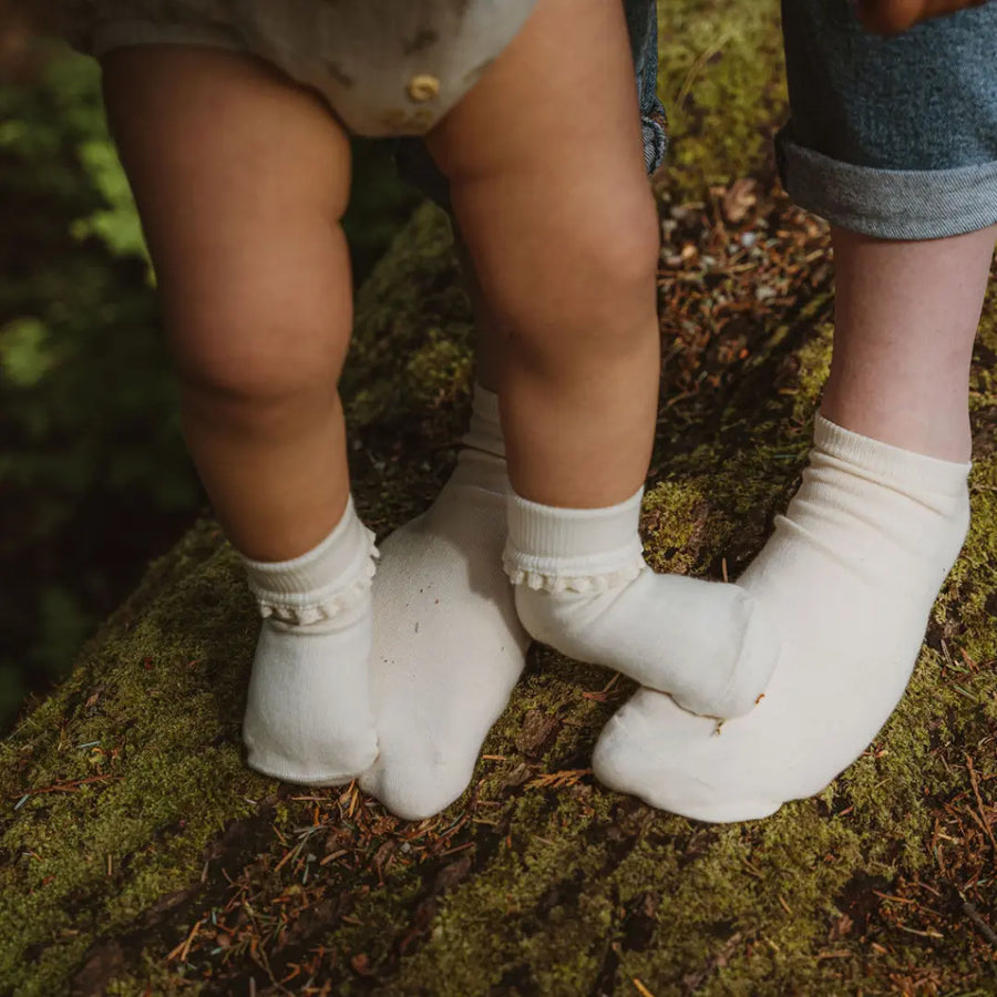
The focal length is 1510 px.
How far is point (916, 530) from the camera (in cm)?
74.5
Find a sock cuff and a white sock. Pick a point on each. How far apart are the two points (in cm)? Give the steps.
Sock cuff: at (890, 460), depth ≈ 74.0 cm
White sock: at (443, 634), depth ≈ 77.0 cm
Gap across the image ≈ 23.7 cm
Depth gap = 77.0 − 74.0 = 3.0 cm
Total distance = √(gap across the image² + depth gap²) = √(23.7² + 3.0²) = 23.9 cm
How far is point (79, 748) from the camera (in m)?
0.785
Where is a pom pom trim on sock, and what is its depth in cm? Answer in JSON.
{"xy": [572, 579], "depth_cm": 69.3}
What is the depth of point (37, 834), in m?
0.747
